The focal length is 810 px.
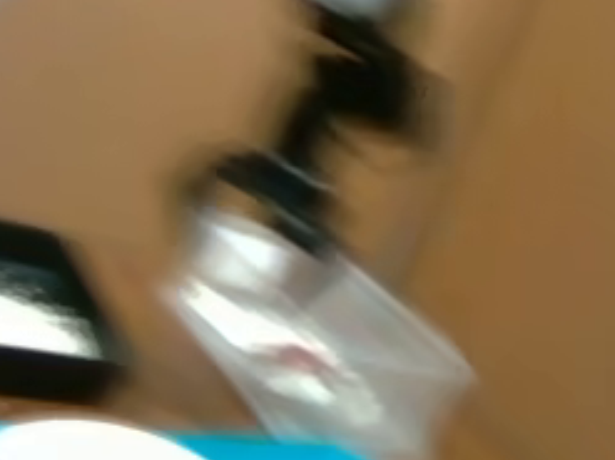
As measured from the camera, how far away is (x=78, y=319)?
0.77m

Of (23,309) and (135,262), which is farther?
(135,262)

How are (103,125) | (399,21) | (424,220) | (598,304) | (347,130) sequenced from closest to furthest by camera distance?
(399,21), (347,130), (598,304), (103,125), (424,220)

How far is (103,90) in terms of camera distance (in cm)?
93.0

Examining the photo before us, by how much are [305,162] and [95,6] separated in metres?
0.38

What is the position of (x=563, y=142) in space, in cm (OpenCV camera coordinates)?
(30.1, -10.2, 91.5)

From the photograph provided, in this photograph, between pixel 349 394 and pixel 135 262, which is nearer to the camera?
pixel 349 394

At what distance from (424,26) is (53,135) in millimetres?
475

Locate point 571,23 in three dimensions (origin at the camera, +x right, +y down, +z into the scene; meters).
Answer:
(0.323, -0.254, 0.952)

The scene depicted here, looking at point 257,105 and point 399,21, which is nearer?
point 399,21

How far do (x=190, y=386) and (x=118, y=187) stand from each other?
32.2 cm

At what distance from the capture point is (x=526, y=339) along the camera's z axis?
0.89 metres

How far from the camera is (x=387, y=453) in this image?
0.77 metres

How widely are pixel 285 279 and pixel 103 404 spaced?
0.794ft

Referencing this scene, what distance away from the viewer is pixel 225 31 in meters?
0.95

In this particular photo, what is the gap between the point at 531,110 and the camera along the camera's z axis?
977 millimetres

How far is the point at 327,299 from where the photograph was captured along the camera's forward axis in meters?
0.91

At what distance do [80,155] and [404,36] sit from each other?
1.632ft

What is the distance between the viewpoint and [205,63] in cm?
95.9

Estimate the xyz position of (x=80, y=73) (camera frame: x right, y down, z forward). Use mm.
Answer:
(-243, -172, 913)

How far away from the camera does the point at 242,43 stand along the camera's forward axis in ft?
3.16

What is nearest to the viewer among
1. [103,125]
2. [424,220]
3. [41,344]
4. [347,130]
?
[347,130]

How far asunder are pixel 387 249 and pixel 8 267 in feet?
1.74
